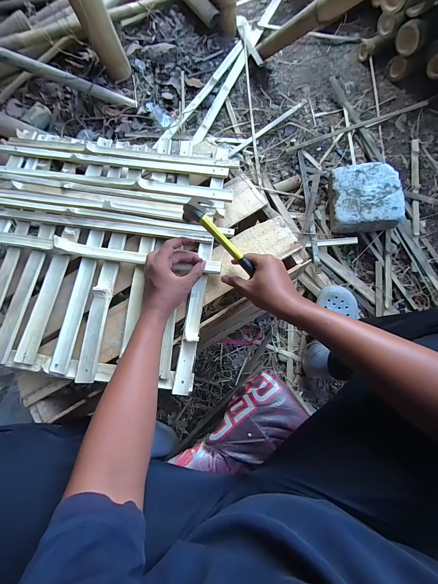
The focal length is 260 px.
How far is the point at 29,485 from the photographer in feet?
1.21

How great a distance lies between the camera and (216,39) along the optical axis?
40.76 inches

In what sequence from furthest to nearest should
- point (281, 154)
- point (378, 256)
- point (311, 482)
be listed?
1. point (281, 154)
2. point (378, 256)
3. point (311, 482)

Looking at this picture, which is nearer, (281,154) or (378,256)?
(378,256)

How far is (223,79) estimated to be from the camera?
100.4cm

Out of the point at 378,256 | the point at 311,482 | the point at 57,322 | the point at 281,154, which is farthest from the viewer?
the point at 281,154

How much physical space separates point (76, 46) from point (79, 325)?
110.2 centimetres

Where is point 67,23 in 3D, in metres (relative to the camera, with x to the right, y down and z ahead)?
(-0.528, -0.936, 0.918)

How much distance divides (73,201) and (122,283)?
0.652ft

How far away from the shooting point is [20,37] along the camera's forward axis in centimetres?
90.1

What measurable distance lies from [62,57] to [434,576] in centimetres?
151.3

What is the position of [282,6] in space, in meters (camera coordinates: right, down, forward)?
(0.274, -1.238, 1.142)

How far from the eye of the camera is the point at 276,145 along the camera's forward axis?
0.96 metres

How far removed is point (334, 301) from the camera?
0.74 m

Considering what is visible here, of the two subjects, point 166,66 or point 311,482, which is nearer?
point 311,482

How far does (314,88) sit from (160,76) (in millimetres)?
594

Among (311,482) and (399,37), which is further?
(399,37)

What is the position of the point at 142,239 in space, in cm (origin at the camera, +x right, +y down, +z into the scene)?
(-15.2, -10.6, 52.7)

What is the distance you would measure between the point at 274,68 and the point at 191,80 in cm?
33.3

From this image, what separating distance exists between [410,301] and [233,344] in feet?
1.82

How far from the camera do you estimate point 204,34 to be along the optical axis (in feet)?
3.43

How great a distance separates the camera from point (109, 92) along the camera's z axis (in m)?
0.97

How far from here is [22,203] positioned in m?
0.54
